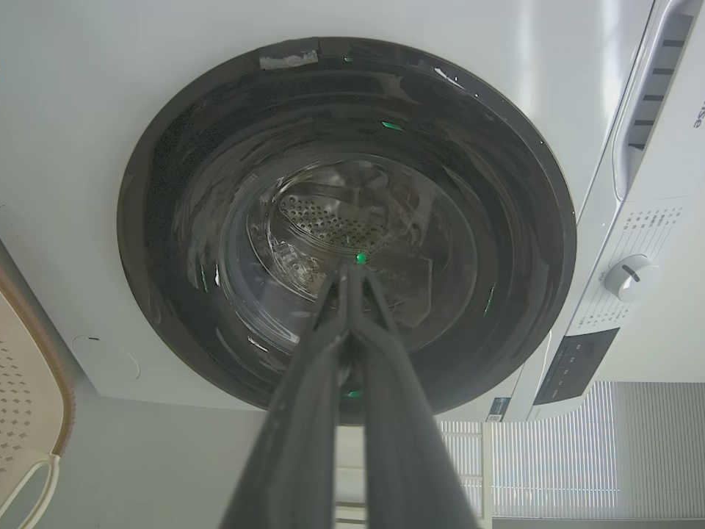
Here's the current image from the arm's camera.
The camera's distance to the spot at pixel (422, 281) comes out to 47.6 centimeters.
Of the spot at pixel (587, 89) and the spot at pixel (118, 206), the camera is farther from the spot at pixel (118, 206).
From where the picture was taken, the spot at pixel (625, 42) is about 28.5 centimeters away.
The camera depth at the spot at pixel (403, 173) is 37.3 centimeters.
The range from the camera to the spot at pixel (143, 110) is 34.7 centimeters.
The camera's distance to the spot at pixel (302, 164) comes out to 37.5 centimeters.
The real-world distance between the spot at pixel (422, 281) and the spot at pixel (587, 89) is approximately 27.2 centimeters.
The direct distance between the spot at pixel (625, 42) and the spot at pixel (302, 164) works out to 30.9 centimeters.
